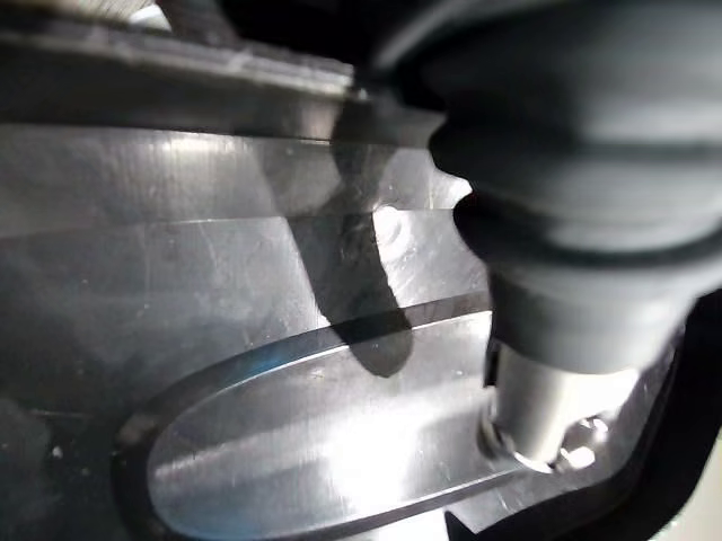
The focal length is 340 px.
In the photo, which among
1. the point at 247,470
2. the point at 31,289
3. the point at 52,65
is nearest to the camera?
the point at 52,65

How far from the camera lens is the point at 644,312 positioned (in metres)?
0.067

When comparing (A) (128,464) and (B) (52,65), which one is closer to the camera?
(B) (52,65)

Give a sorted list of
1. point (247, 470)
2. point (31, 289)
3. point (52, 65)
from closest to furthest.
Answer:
point (52, 65), point (31, 289), point (247, 470)

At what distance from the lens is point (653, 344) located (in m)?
0.073

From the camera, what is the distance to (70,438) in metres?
0.103

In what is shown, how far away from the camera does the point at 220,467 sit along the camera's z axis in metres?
0.116

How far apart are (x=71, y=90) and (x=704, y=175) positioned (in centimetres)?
13.3

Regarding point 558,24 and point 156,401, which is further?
point 156,401

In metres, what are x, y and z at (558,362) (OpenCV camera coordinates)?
(0.043, 0.019, 0.079)

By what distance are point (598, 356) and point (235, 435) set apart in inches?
4.31

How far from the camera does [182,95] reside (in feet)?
0.237

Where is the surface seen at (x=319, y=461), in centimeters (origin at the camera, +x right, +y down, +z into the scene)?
(-2.0, 7.0, 13.3)

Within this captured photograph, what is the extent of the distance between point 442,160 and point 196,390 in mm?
100

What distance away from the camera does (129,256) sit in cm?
9.3

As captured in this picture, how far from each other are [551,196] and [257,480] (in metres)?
0.133

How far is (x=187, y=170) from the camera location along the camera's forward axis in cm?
9.5

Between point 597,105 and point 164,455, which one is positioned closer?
point 597,105

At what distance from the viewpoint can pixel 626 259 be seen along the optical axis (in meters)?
0.087

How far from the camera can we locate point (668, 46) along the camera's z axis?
65mm

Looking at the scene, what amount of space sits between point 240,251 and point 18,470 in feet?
0.299

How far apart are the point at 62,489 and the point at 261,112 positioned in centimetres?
13.0

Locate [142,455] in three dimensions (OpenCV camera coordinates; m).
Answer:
(-0.077, 0.058, 0.114)
